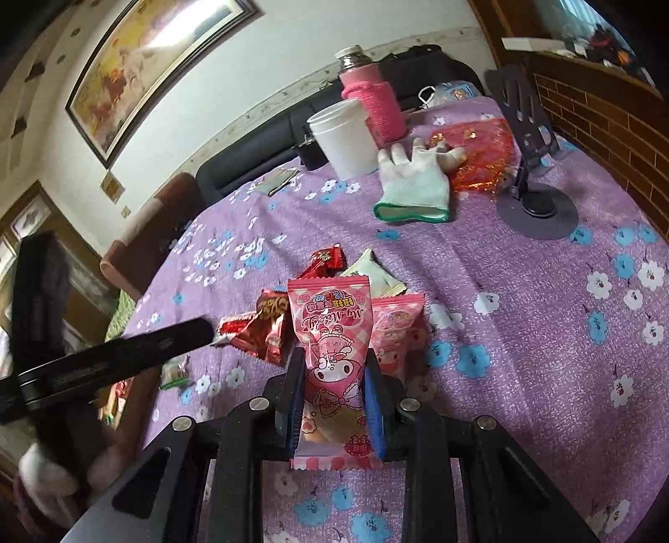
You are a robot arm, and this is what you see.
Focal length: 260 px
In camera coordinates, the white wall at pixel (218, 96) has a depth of 48.6 in.
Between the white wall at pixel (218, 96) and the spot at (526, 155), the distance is 72.9 in.
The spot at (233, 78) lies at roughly 45.1 in from the camera.
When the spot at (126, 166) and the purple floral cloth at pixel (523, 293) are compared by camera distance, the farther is the spot at (126, 166).
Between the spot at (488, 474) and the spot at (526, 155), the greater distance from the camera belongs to the spot at (526, 155).
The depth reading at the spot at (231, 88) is 47.1 in.
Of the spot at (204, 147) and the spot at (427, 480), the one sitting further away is the spot at (204, 147).
